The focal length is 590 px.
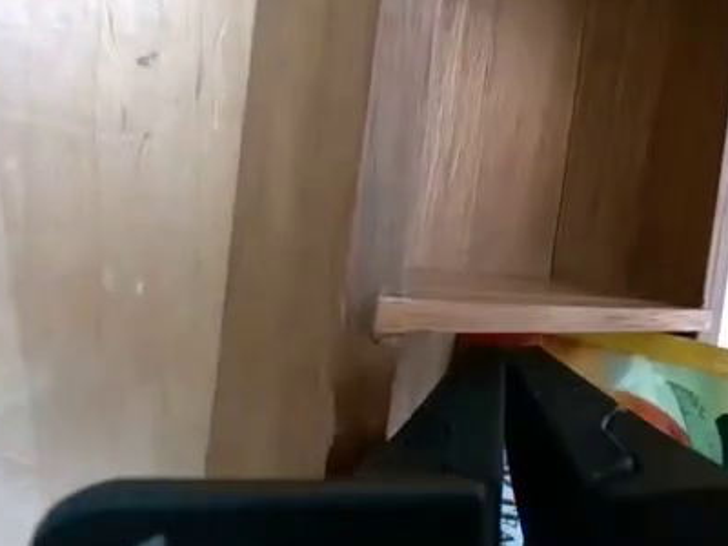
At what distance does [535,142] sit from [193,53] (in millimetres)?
71

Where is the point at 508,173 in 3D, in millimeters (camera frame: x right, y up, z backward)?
(31, 21, -124)

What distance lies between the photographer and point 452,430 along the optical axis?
0.068m

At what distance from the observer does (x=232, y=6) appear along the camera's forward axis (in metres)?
0.098

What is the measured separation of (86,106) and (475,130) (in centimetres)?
6.9

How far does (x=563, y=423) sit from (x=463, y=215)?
0.193ft

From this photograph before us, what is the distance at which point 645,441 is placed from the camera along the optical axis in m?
0.063

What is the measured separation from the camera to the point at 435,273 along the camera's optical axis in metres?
0.111

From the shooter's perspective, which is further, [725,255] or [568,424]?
[725,255]

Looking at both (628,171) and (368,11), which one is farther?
(628,171)

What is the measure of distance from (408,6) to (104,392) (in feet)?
0.244

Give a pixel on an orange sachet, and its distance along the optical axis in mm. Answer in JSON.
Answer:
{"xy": [714, 403], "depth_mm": 89}

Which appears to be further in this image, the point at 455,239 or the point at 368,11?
the point at 455,239

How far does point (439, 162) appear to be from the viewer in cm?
11.6

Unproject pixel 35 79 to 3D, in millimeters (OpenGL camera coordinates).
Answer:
(-46, 27, -89)

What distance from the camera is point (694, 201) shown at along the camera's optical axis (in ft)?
0.348

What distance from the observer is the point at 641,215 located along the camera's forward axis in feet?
0.376

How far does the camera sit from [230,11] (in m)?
0.098
